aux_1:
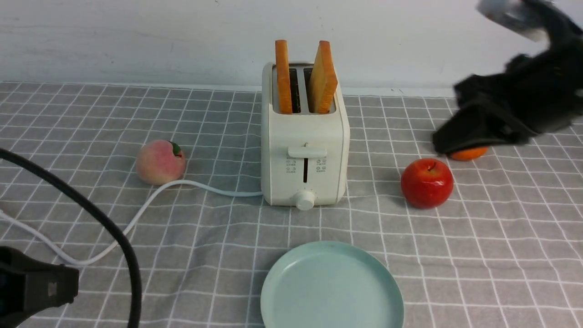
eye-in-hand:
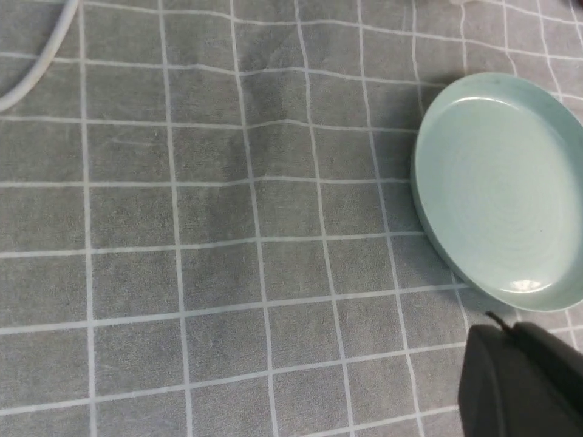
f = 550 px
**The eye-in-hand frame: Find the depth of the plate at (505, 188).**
15.9 inches

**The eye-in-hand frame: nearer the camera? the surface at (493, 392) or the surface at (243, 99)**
the surface at (493, 392)

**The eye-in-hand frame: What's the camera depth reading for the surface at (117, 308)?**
11.4 inches

